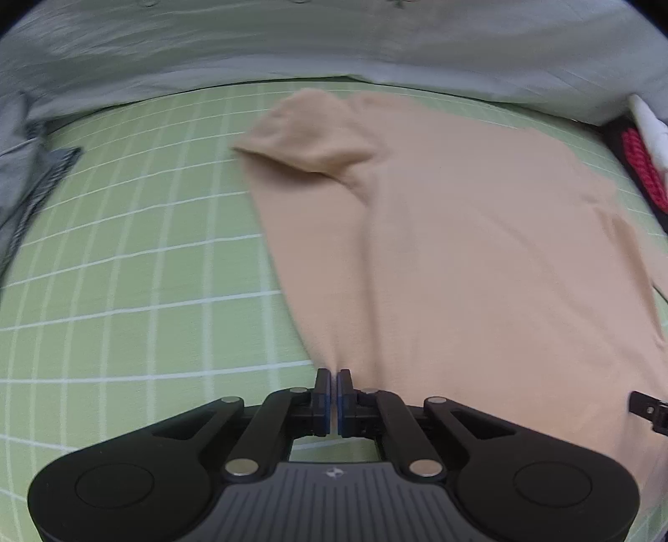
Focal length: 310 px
Query: If you measured straight from the green grid mat at pixel (146, 250) to the peach long-sleeved sweater at pixel (480, 259) with a ruler, what would you get? (in centimetres)
Result: I'd say 24.2 cm.
Query: So is the green grid mat at pixel (146, 250) further from the camera than 8 cm, would you say?
Result: Yep.
Query: Say the depth of the peach long-sleeved sweater at pixel (480, 259). (in centimetres)
Result: Somewhere near 20.6 cm.
Query: Could you tell me how far apart the surface at (128, 332) and the surface at (440, 315) really are? (in centimetres)
Result: 19.7 cm or so.
Query: Camera-to-surface at (128, 332) range? (in centimetres)
Result: Close to 16.9 cm.
